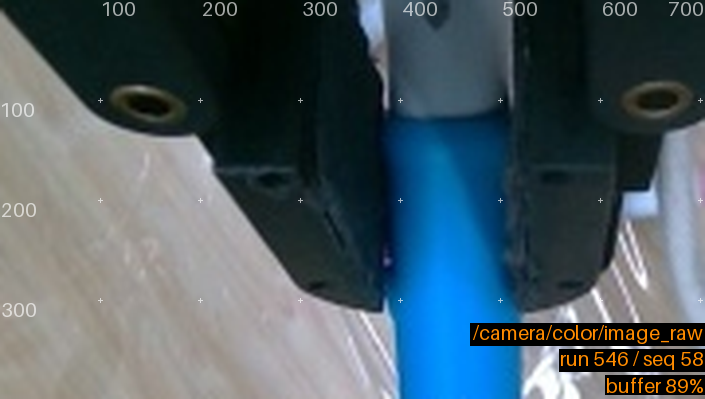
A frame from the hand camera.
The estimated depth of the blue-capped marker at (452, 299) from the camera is 11.6 centimetres.
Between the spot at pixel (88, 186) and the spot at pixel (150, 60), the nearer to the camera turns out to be the spot at pixel (150, 60).
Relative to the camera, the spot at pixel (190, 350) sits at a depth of 33.7 centimetres.
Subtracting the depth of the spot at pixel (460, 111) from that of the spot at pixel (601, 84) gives -3.1 centimetres.
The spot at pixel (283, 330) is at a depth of 32.2 centimetres.
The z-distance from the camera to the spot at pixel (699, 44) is 6.2 centimetres.
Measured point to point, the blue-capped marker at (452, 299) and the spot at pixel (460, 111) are 2.9 centimetres apart.
